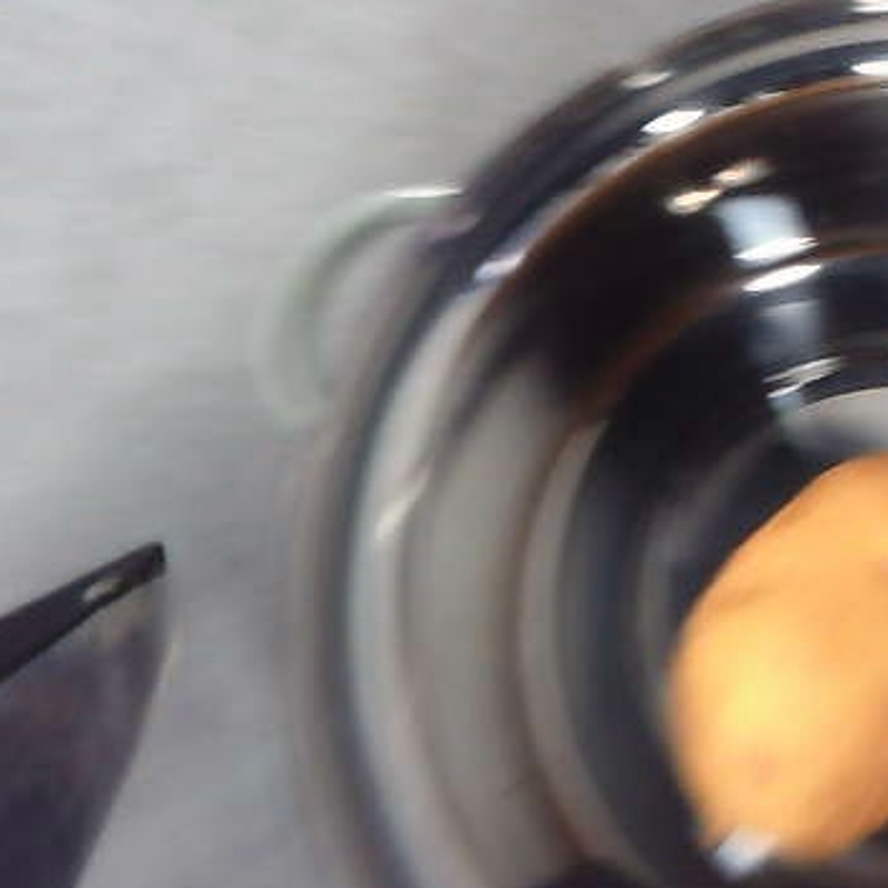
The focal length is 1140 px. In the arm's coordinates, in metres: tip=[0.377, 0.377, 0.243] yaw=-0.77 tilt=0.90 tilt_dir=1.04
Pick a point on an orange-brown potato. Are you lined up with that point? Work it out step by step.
Orange-brown potato: pixel (823, 676)
Where the gripper would land if lowered straight down: (737, 749)
Gap right in the image ~ 0.019 m
Gap up in the image ~ 0.012 m
Image right, in the arm's axes = (cos(yaw), sin(yaw)) = (cos(-0.77), sin(-0.77)) = (0.718, -0.696)
Image up, in the arm's axes = (-sin(yaw), cos(yaw)) = (0.696, 0.718)
Move = gap right * image right + gap up * image up = 0.019 * (0.718, -0.696) + 0.012 * (0.696, 0.718) = (0.022, -0.005) m
Target = tip + move = (0.377, 0.377) + (0.022, -0.005) = (0.399, 0.372) m
Length of the move = sqrt(0.022**2 + (-0.005)**2) = 0.023 m
Lined up (within 0.02 m)? 0.023 >= 0.02, so no
